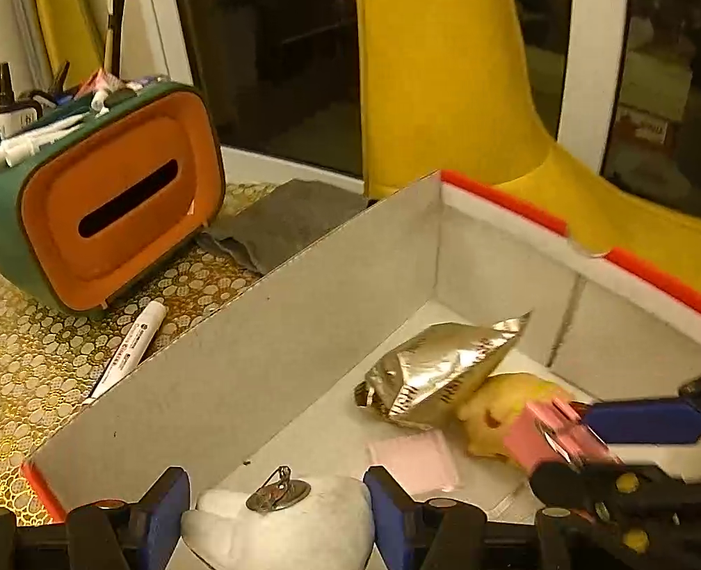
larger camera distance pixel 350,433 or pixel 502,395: pixel 350,433
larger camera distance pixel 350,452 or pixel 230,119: pixel 230,119
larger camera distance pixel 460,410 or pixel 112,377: pixel 112,377
